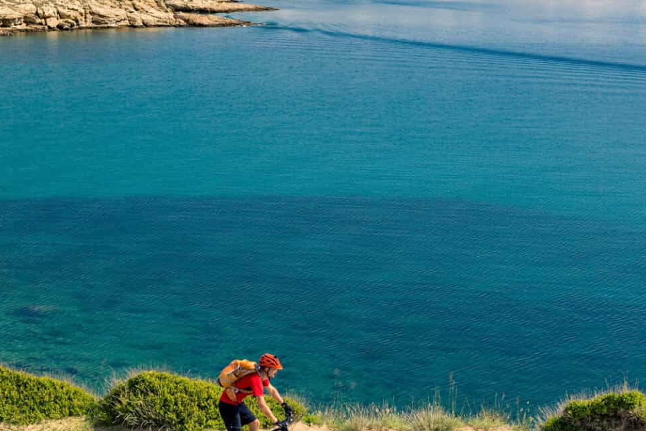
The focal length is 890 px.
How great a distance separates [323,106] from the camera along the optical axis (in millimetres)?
46931

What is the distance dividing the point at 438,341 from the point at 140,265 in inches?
359

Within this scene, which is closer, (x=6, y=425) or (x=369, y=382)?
(x=6, y=425)

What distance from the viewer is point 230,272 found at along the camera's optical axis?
24.1m

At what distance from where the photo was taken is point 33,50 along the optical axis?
222 ft

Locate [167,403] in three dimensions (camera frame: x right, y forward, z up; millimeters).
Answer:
(-2411, 14044, -2912)

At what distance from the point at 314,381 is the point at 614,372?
6.23 metres

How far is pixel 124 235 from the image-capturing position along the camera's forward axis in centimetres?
2711

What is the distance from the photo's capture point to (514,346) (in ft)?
64.4

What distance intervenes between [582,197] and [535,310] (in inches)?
388

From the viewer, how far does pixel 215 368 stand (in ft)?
62.7

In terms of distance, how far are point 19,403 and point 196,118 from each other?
31.3 metres

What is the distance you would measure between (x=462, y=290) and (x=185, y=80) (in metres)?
36.7

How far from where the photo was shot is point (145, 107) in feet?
155

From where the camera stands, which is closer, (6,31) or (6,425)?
(6,425)

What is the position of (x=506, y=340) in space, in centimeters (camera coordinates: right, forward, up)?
(412, 1991, -278)

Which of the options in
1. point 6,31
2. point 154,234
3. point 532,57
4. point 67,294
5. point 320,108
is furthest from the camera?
point 6,31

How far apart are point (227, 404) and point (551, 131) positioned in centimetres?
3154

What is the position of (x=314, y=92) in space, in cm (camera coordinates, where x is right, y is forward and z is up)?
(-44, 5068, 702)

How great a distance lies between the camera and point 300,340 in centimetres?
2032

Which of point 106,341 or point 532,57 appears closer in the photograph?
point 106,341

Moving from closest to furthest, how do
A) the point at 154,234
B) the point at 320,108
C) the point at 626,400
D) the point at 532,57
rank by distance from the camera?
the point at 626,400, the point at 154,234, the point at 320,108, the point at 532,57

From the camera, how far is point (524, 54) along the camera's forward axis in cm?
6214
